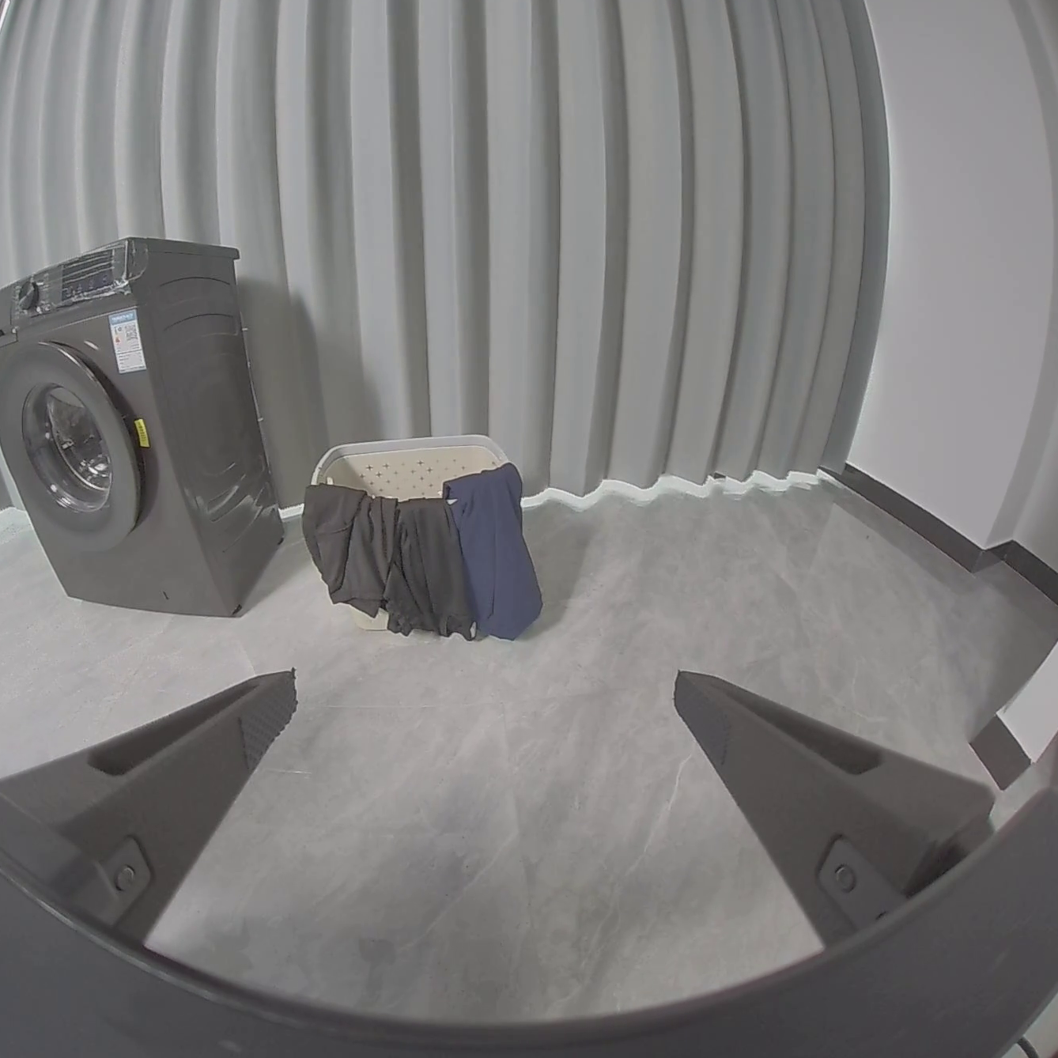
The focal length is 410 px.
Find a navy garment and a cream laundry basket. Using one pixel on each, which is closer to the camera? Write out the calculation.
Navy garment: pixel (496, 553), depth ≈ 74.7 cm
Cream laundry basket: pixel (406, 468), depth ≈ 97.4 cm
Comparison: 74.7 < 97.4
Closer to the camera: navy garment
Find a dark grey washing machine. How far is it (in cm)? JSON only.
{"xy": [131, 416], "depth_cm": 65.1}
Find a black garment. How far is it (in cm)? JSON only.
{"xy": [383, 553], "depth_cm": 72.2}
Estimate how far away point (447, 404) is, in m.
1.244
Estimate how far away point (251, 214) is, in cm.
96.0
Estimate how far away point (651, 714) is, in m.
0.648
